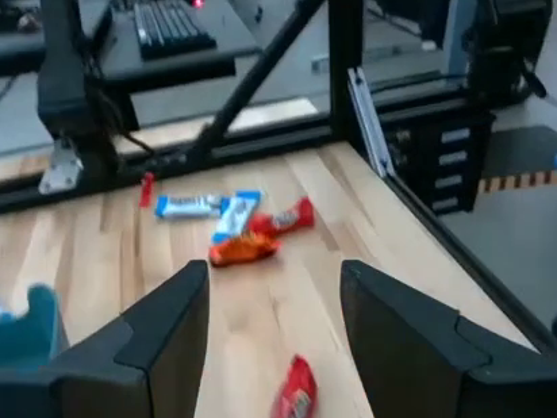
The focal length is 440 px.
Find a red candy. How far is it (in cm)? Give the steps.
Pixel: (269, 225)
Edges: (251, 230), (313, 210)
Size in pixels = sqrt((313 - 251)^2 + (230 - 210)^2) = 65 px
Physical size: about 7.4 cm
Depth = focal length * physical size / size in pixels = 440 * 7.4 / 65 = 50.1 cm
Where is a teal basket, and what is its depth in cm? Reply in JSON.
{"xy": [23, 341], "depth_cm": 37.5}
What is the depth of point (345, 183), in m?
0.558
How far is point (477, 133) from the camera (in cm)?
66.9
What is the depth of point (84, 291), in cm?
45.9
